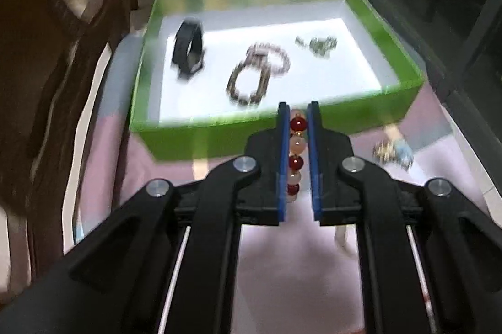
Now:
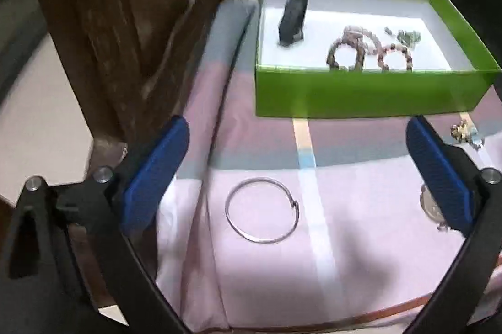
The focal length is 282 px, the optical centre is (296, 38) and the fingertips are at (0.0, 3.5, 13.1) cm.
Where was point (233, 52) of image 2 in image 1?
[129, 98]
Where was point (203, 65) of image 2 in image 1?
[100, 114]
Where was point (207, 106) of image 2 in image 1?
[104, 166]
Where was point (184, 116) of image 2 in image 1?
[84, 177]
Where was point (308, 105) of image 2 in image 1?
[207, 146]
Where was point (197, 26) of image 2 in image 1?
[83, 83]
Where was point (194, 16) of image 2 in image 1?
[76, 75]
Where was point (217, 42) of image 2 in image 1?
[114, 86]
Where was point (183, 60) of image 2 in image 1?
[70, 125]
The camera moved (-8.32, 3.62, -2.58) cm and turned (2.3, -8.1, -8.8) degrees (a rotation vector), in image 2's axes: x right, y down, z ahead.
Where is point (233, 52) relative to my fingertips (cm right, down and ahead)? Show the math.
Match in image 1: (129, 98)
Lens distortion: too large to triangulate
Estimated depth ~ 31.4 cm
Right of the camera = (x - centre x) * depth / focal length = (233 - 296) * 31.4 / 282 = -7.0 cm
Down from the camera = (y - centre y) * depth / focal length = (52 - 38) * 31.4 / 282 = 1.6 cm
Offset = (right, down, depth) - fingertips = (-7.0, 1.6, 31.4) - (0.0, 3.5, 13.1) = (-7.0, -1.9, 18.3) cm
If I closed now, would that point be between the fingertips? no
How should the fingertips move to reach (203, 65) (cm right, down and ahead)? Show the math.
Match in image 1: (100, 114)
Lens distortion: too large to triangulate
Estimated depth ~ 27.8 cm
Right of the camera ~ -9.5 cm
Down from the camera ~ 2.8 cm
Offset = (right, down, depth) - fingertips = (-9.5, 2.8, 27.8) - (0.0, 3.5, 13.1) = (-9.5, -0.7, 14.7) cm
If I closed now, would that point be between the fingertips? no
